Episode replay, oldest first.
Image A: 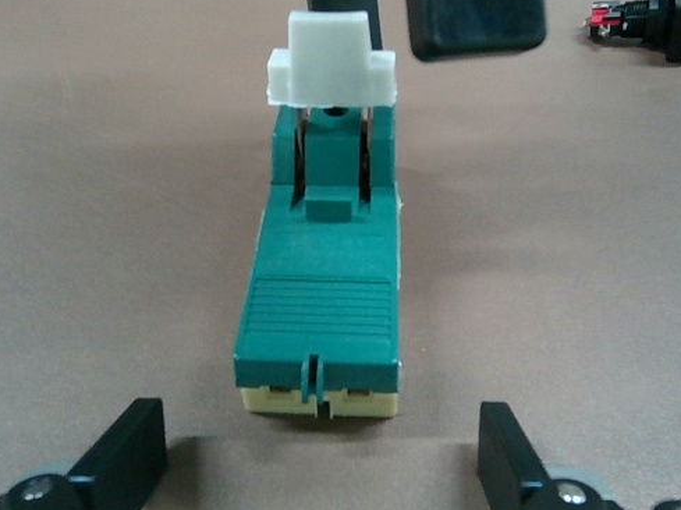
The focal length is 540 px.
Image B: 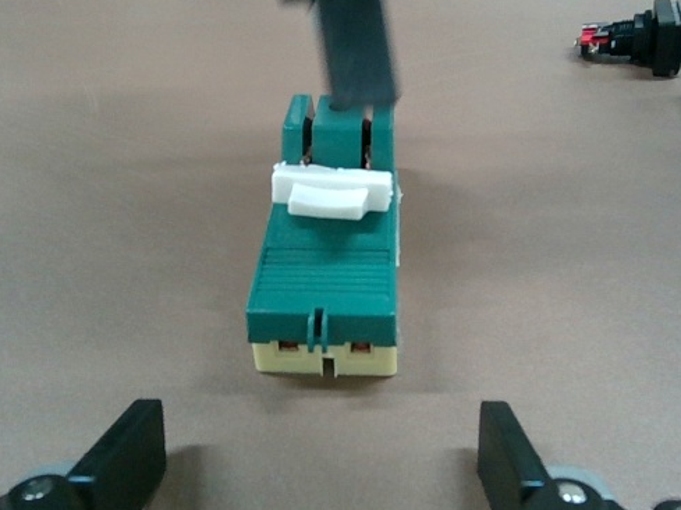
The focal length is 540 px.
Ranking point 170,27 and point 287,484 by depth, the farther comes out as point 170,27.
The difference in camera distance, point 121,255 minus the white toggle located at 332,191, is 2.0 inches.
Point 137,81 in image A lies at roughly 11.9 inches from the camera.
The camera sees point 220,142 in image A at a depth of 10.1 inches.
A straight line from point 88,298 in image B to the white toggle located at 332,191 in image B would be 4.0 inches long.
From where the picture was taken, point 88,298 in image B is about 7.9 inches away.
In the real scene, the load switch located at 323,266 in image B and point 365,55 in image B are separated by 2.8 inches, point to point.
